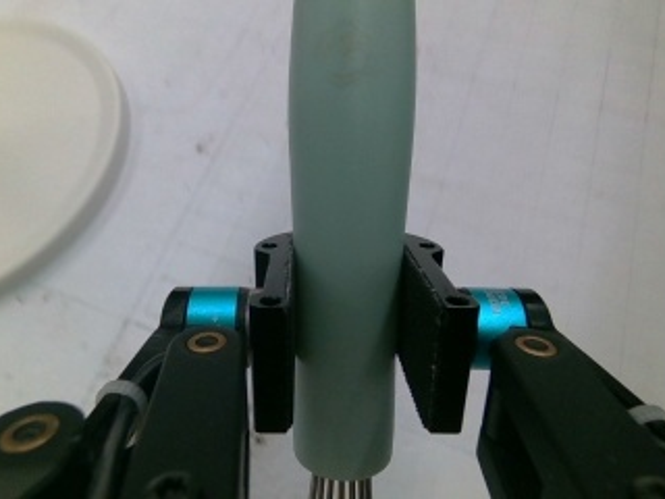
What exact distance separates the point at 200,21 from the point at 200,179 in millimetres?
129

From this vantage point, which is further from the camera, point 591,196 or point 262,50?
point 262,50

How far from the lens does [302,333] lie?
0.095 metres

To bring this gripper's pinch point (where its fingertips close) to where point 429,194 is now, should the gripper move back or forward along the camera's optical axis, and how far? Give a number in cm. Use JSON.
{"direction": "forward", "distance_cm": 13.0}

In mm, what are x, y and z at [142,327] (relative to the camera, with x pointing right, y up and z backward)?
(-94, -38, -216)

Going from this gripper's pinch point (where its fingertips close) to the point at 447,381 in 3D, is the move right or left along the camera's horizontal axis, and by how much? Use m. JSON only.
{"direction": "right", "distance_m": 0.019}

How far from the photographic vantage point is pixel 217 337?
72 millimetres

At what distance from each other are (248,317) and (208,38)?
0.896 feet

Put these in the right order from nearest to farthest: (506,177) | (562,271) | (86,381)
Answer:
(86,381) → (562,271) → (506,177)

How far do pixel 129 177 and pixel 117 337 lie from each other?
3.68 inches

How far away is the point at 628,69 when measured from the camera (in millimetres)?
277

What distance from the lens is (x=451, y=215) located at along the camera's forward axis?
0.783 ft

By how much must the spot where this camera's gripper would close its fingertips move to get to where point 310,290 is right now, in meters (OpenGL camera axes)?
(-0.006, -0.001, 0.023)

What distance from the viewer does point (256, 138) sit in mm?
261

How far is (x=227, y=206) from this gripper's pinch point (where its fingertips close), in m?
0.145

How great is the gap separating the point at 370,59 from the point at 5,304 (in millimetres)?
236

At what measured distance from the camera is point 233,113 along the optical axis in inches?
10.60

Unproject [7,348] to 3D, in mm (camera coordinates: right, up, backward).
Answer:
(-161, -49, -211)

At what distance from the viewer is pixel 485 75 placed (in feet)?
0.909

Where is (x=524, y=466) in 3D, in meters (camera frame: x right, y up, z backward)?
(0.028, -0.031, -0.067)

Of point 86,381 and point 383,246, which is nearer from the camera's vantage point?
point 383,246

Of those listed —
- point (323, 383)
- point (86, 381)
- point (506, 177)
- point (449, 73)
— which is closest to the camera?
point (323, 383)

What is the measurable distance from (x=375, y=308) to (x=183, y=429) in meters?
0.048

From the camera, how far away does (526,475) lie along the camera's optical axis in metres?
0.066

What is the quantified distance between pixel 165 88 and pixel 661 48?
0.304m

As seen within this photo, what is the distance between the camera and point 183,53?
0.952 feet

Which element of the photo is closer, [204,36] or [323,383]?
[323,383]
